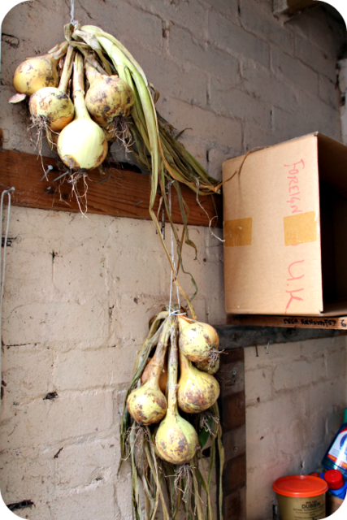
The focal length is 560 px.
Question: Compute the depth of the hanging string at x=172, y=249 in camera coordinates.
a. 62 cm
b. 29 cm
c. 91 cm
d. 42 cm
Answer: c

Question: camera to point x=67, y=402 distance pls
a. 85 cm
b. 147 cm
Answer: a

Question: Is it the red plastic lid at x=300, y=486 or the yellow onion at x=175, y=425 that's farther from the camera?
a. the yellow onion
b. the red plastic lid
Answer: b

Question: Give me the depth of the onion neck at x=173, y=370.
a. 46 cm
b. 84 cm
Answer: b

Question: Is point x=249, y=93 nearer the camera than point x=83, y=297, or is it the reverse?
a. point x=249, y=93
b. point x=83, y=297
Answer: b

